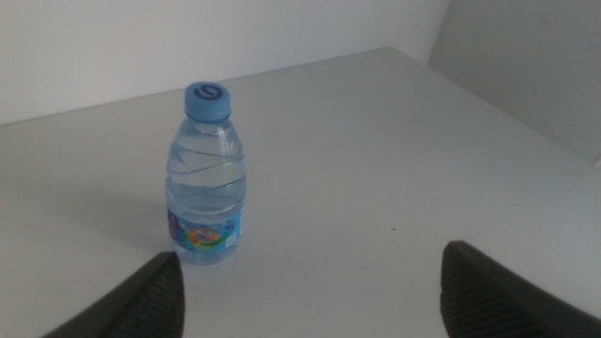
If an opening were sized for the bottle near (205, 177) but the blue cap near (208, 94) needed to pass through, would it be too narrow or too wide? too wide
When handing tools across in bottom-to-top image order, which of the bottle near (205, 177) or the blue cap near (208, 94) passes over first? the bottle
